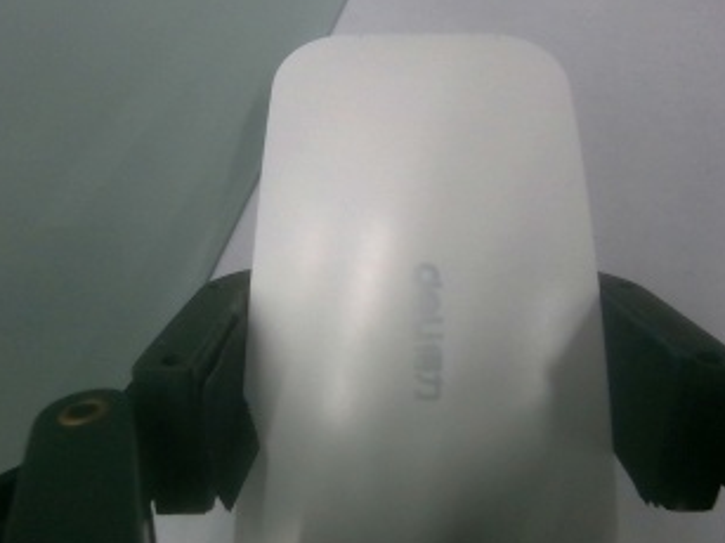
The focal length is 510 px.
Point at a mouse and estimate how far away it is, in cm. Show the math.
Position in the image: (426, 395)
Edge pixels: (251, 296), (598, 296)
Size in the image = 598 - 251 = 347 px
Real size: about 5.8 cm
Distance from the camera = focal length * real size / size in the image = 510 * 5.8 / 347 = 8.5 cm
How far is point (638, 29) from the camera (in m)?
0.14
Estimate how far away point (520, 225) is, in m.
0.08
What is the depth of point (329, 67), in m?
0.09
